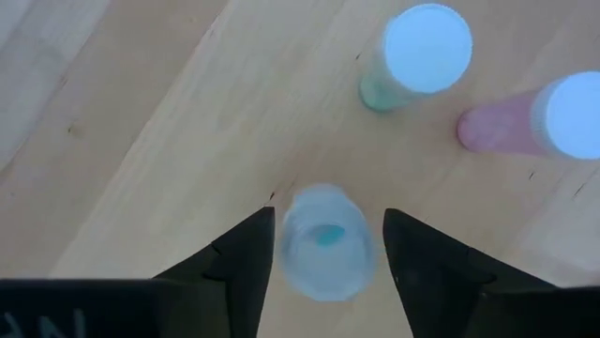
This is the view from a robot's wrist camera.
[request] depth of the surface at 114,64
A. 0.11 m
B. 0.32 m
C. 0.15 m
D. 0.22 m
[reply] C. 0.15 m
[request] Please estimate how far the surface at 228,304 lies from the surface at 126,37.
A. 0.07 m
B. 0.15 m
[reply] B. 0.15 m
[request] Report the depth value at the surface at 90,16.
A. 0.15 m
B. 0.08 m
C. 0.29 m
[reply] A. 0.15 m
